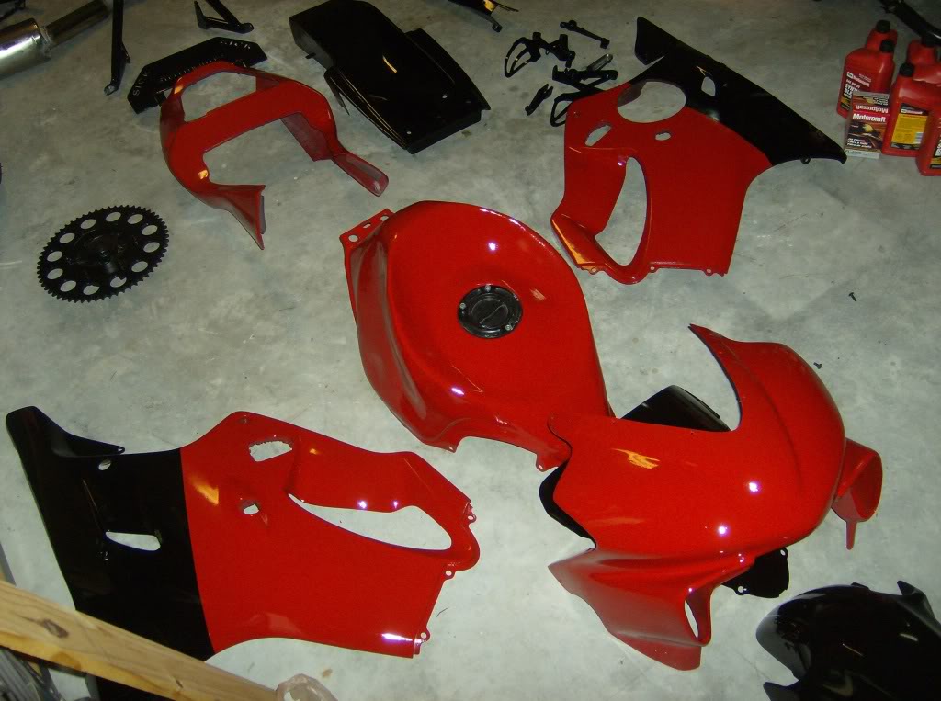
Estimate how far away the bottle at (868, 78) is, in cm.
225.0
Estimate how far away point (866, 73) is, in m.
2.22
